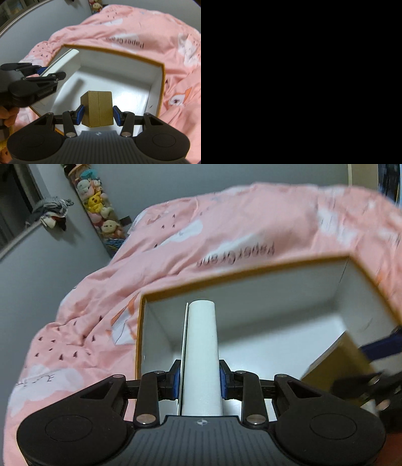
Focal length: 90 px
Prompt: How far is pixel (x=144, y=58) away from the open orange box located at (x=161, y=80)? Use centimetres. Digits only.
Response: 6.2

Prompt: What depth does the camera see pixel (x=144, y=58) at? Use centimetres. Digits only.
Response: 18.5

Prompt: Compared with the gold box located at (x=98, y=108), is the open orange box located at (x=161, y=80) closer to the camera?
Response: no

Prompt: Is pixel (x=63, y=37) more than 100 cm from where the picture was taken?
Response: no

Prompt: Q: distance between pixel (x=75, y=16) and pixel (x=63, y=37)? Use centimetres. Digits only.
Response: 133.6

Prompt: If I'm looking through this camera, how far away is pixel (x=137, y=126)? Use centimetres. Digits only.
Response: 21.1

